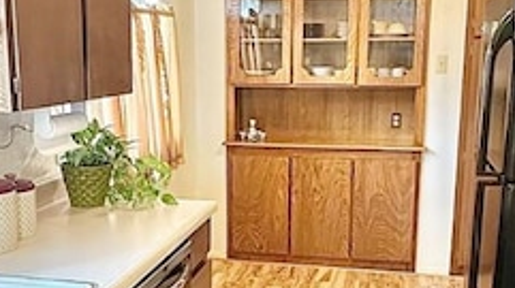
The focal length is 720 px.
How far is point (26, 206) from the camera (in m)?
2.263
